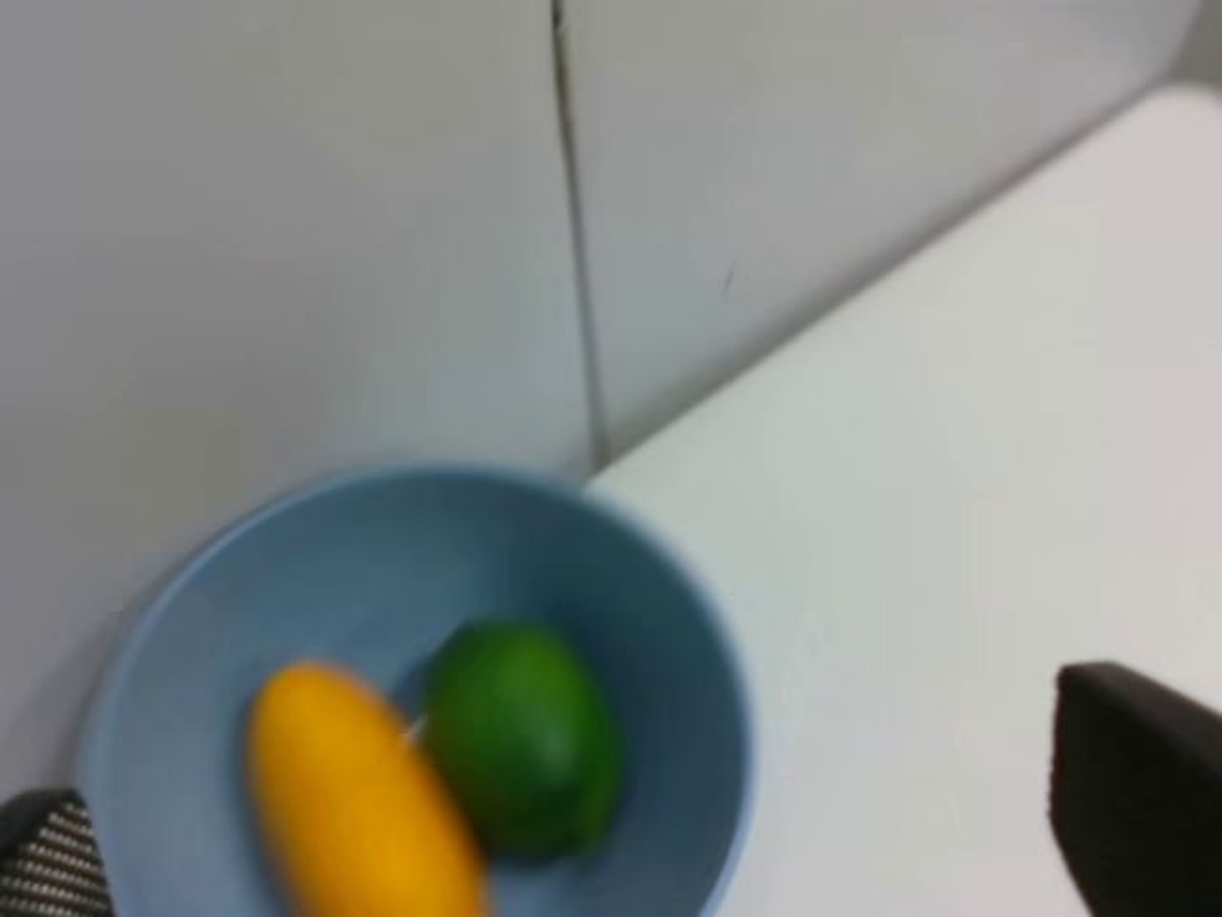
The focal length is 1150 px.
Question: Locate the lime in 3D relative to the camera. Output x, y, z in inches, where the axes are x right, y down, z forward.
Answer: (-1.3, 3.4, 14.9)

